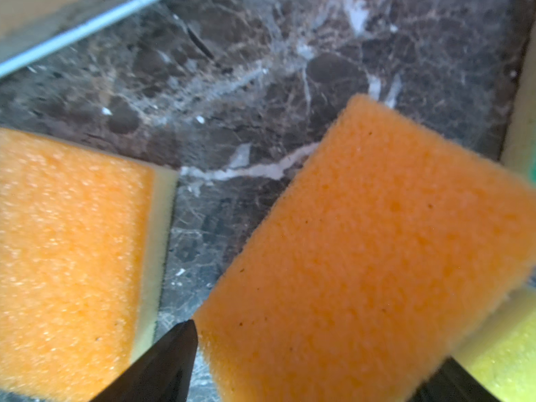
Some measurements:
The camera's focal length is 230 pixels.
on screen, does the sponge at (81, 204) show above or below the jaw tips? Above.
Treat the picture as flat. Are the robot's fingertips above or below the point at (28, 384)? Above.
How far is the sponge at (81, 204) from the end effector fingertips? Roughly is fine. Roughly 4 inches.
